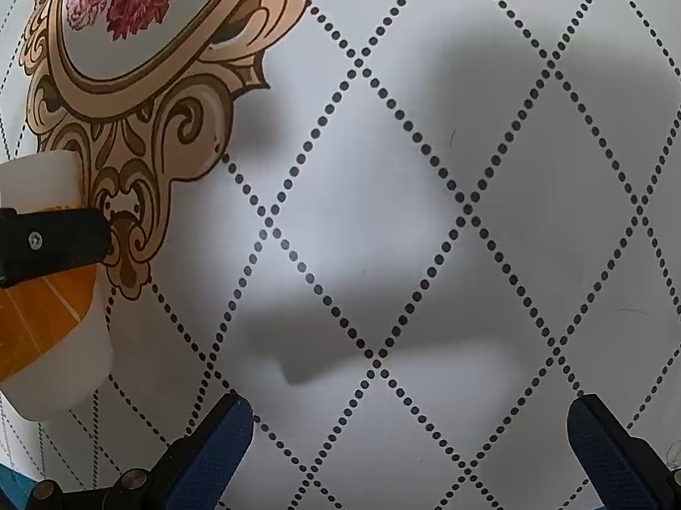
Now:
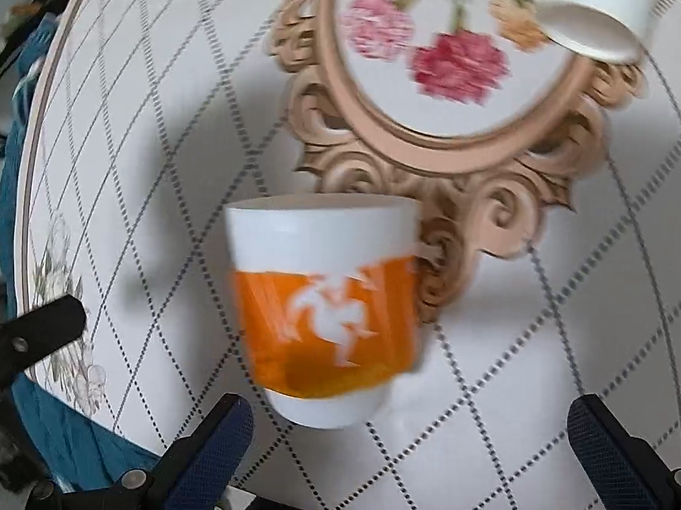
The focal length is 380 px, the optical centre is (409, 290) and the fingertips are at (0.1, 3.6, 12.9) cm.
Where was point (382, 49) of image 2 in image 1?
[89, 16]
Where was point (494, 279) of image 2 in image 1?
[197, 209]
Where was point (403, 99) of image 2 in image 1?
[100, 52]
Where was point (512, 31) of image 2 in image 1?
out of view
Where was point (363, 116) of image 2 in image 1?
[71, 87]
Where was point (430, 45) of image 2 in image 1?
out of view
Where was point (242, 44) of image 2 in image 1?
[7, 65]
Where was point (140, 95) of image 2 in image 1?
out of view
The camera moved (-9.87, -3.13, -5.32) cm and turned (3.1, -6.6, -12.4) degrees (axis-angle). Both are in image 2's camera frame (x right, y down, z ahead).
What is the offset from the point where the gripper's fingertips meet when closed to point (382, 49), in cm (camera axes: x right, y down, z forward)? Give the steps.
Same point in image 1: (89, 16)
Lens distortion: too large to triangulate
Estimated depth ≈ 17.0 cm
Right of the camera ≈ -1.4 cm
Down from the camera ≈ -12.7 cm
Offset = (right, down, depth) - fingertips = (-1.4, -12.7, 17.0) - (0.1, 3.6, 12.9) = (-1.5, -16.3, 4.1) cm
Between the fingers? no
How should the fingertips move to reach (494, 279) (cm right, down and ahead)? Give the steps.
Same point in image 1: (197, 209)
Lens distortion: too large to triangulate
Estimated depth ≈ 17.8 cm
Right of the camera = (x - centre x) × depth / focal length = (494 - 409) × 17.8 / 380 = 4.0 cm
Down from the camera = (y - centre y) × depth / focal length = (279 - 290) × 17.8 / 380 = -0.5 cm
Offset = (right, down, depth) - fingertips = (4.0, -0.5, 17.8) - (0.1, 3.6, 12.9) = (3.9, -4.1, 4.9) cm
Between the fingers? no
